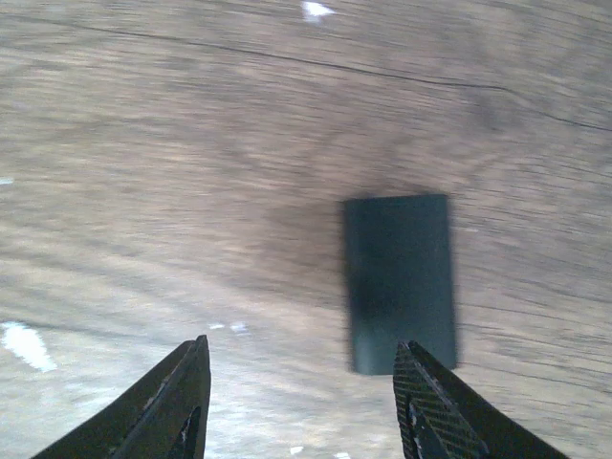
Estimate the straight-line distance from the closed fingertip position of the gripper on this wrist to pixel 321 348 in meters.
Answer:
0.05

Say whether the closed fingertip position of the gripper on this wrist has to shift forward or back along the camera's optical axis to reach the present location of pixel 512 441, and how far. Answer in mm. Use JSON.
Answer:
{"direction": "back", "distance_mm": 42}

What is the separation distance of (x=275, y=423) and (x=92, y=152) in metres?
0.12

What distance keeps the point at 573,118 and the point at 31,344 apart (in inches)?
8.63

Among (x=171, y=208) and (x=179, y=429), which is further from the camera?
(x=171, y=208)

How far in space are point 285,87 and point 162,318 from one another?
9.7 cm

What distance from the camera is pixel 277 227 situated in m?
0.14

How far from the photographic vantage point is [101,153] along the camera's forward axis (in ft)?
0.45

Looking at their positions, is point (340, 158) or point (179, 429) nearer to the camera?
point (179, 429)

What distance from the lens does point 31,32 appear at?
13.5 cm

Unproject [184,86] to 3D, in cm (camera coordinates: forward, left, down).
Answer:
(13.5, 4.4, -5.2)

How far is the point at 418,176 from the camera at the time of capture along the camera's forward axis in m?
0.14

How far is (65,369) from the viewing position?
5.58 inches

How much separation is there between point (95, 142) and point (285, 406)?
122 mm

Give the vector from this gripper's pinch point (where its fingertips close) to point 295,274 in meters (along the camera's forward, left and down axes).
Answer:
(0.043, 0.005, -0.018)

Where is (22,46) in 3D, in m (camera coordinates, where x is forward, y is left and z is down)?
(0.135, 0.103, -0.067)

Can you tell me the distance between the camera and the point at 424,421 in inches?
3.04

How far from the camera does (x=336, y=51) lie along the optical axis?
134 mm

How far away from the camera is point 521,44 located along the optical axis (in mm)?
132

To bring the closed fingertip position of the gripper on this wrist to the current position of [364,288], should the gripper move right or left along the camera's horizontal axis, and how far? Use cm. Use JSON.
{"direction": "right", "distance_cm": 1.9}

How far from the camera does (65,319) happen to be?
5.54 inches

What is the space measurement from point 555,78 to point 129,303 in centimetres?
17.7

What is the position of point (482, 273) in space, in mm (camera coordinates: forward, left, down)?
(137, -66, 16)

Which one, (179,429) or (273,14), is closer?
(179,429)
